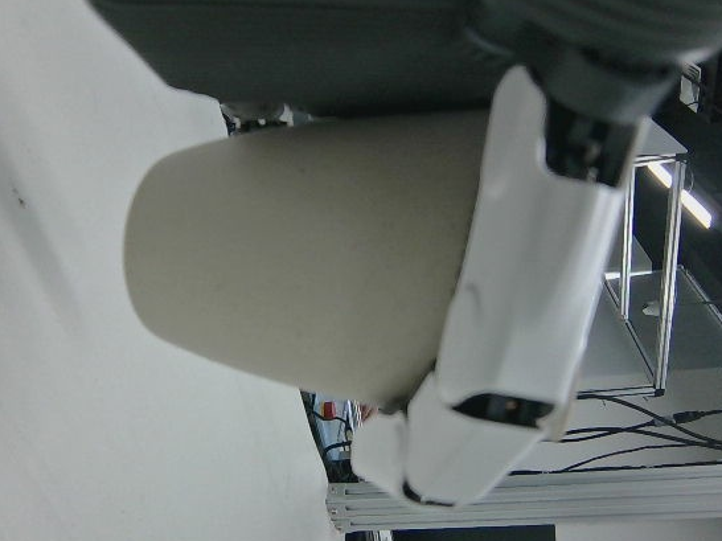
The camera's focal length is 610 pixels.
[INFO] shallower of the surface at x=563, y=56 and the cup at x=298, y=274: The surface at x=563, y=56.
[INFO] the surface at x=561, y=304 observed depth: 8.0 centimeters.
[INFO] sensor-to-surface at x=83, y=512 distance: 31.1 centimeters.
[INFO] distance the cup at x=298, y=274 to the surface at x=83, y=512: 26.9 centimeters.
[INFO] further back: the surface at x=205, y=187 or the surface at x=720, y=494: The surface at x=720, y=494.
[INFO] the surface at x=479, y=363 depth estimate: 8.6 centimeters.
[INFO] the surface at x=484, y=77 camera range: 9.0 centimeters.
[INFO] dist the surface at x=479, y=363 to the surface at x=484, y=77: 4.1 centimeters.
